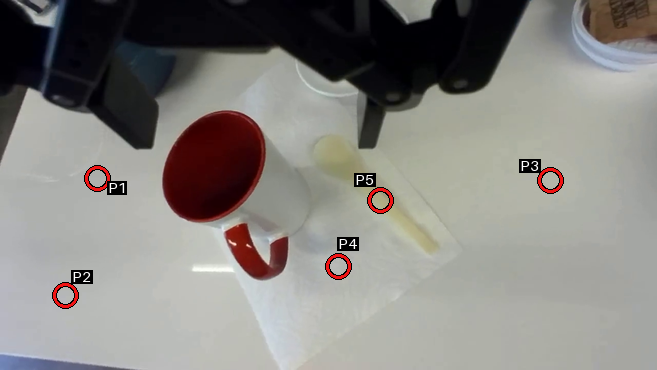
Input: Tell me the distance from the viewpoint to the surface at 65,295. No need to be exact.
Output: about 0.42 metres
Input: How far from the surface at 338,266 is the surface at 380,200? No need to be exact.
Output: about 0.07 metres
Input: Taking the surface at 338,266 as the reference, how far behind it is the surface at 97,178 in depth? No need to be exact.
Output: about 0.14 metres
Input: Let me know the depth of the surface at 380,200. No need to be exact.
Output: about 0.33 metres
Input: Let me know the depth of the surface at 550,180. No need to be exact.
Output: about 0.30 metres
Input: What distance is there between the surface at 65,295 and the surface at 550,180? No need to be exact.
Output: about 0.50 metres
